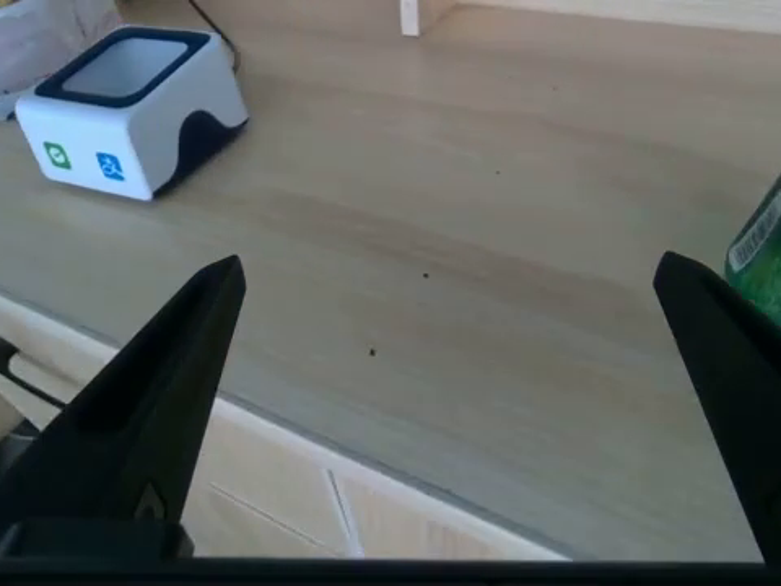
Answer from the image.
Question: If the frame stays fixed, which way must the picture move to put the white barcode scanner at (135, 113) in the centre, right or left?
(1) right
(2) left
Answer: 1

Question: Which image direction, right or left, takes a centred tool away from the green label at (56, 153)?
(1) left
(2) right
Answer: 2

